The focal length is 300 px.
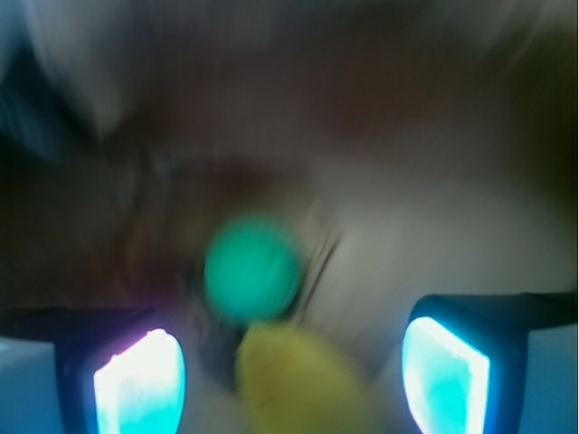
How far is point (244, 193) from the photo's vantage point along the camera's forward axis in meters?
0.143

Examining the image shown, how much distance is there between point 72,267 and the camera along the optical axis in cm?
16.7

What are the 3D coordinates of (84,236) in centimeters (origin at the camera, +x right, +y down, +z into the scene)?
(-11.0, 0.9, 16.8)

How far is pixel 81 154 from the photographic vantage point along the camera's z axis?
0.177 meters

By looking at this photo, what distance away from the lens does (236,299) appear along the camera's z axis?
0.353ft

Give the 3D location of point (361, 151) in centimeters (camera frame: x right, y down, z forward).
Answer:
(3.8, -3.1, 13.0)

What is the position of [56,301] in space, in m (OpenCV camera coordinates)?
(-0.129, 0.047, 0.168)

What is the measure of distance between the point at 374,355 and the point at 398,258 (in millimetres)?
41

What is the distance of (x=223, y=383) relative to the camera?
0.440ft

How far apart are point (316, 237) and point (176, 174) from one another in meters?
0.080

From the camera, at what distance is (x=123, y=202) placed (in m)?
0.163

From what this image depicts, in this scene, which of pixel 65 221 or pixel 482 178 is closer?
pixel 482 178

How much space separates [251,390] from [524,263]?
11.6 centimetres

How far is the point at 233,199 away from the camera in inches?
5.70

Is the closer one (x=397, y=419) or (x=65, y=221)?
(x=397, y=419)

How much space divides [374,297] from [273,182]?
0.221ft

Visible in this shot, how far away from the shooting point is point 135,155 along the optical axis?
0.165 m

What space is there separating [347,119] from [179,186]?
89mm

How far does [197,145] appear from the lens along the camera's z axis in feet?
0.506
